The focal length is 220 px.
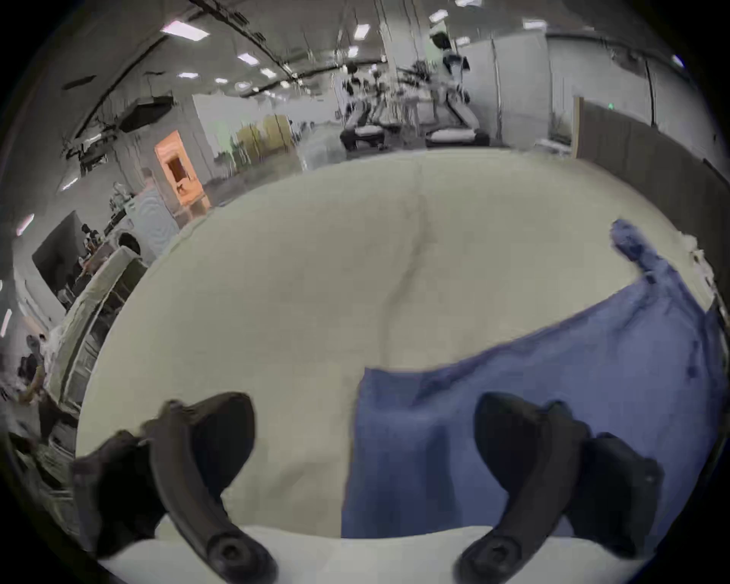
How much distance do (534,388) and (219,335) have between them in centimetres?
32.6

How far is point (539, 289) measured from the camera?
18.0 cm

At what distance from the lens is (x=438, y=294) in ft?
0.67

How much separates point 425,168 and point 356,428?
22.73 inches

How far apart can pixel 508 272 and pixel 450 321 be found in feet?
0.32

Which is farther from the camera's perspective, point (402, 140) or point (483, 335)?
point (402, 140)

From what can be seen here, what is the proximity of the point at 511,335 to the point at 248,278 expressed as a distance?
0.33 meters

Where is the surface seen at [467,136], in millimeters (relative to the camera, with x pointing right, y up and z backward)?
(1044, 1597, -1663)

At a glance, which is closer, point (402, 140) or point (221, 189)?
point (402, 140)

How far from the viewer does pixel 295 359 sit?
0.603ft

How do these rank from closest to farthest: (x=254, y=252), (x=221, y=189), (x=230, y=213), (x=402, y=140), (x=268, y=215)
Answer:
(x=254, y=252), (x=268, y=215), (x=230, y=213), (x=402, y=140), (x=221, y=189)

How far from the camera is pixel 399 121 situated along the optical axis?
11.371 ft

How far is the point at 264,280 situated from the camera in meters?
0.28

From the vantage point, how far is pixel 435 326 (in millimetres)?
180

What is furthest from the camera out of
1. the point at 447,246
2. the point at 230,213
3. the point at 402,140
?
the point at 402,140

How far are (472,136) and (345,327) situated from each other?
245.2 centimetres

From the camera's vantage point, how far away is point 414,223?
30.2 centimetres

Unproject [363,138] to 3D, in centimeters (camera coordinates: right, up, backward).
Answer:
(-3.2, 235.8, -275.2)

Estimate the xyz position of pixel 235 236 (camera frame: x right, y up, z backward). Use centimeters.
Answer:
(-29.8, 13.0, -42.7)

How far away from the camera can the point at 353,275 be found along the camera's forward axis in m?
0.25

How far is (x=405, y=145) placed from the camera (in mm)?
2722

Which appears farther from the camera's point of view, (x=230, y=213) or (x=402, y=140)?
(x=402, y=140)

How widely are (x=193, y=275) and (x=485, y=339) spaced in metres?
0.50
